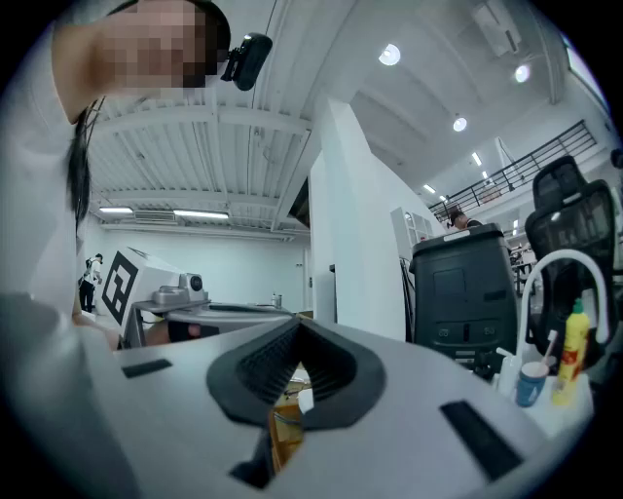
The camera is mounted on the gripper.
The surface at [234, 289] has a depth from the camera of 3.8 m.
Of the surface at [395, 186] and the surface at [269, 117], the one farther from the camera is the surface at [395, 186].
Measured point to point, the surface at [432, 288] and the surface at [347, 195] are 0.6 m apart.
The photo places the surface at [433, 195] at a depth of 4.6 m.
